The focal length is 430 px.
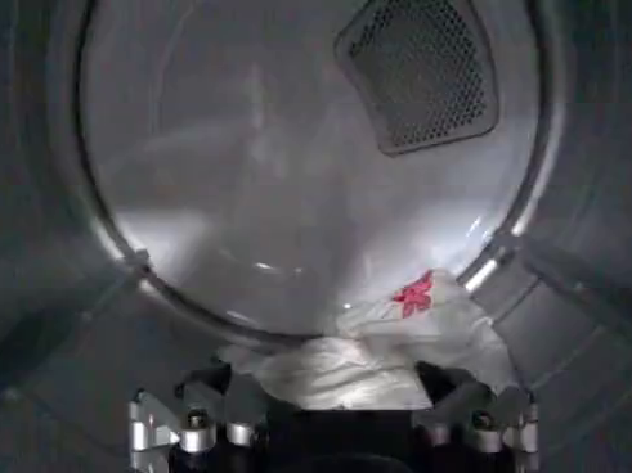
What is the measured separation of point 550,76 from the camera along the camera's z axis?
19.88 inches

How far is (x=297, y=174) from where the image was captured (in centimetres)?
57.1

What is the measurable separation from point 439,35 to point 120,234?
462mm

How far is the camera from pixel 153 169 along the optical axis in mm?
540

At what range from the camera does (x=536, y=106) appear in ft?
1.716

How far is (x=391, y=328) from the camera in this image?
1.843 feet

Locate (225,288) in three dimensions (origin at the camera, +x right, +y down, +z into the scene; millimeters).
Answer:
(-126, 73, 590)

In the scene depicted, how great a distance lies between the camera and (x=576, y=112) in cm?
49.0

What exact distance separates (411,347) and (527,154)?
28.5cm

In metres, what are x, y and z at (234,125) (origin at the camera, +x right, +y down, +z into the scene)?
(-0.104, -0.143, 0.544)

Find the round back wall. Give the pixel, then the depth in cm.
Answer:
(264, 180), 57.0 cm

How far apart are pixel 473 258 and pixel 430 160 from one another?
0.151 m

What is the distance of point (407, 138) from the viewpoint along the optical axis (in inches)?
21.89

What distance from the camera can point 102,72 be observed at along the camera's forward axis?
47.5cm

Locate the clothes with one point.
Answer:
[371, 347]

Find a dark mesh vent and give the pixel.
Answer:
(418, 71)

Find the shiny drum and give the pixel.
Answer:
[7,321]

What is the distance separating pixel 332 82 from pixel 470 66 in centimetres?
16.6
